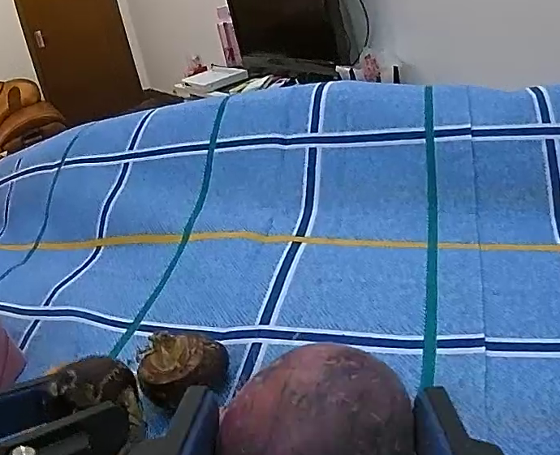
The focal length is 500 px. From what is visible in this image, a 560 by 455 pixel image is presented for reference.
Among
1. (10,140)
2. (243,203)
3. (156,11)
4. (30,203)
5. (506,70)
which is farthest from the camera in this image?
(156,11)

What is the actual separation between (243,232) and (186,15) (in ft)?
10.116

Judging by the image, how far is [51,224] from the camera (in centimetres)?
39.1

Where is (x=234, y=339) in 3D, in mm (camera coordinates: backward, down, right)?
(-233, 53, -22)

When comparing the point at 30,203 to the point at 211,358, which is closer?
the point at 211,358

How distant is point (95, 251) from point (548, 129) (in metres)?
0.317

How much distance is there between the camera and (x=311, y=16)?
5.695 feet

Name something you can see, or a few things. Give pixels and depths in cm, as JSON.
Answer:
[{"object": "round reddish-purple fruit", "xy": [319, 450], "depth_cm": 9.5}]

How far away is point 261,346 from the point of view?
0.730 feet

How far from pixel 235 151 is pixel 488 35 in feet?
4.054

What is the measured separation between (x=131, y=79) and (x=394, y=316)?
15.083 feet

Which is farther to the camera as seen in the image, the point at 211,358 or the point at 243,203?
the point at 243,203

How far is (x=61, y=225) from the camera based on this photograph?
1.258ft

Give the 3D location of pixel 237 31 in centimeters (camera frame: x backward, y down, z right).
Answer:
(-220.6, -92.0, -20.7)

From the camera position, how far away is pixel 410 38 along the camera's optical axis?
155.4 centimetres

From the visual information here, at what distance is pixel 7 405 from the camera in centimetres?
15.6

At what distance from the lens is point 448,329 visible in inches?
8.10

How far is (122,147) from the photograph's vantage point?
1.304ft
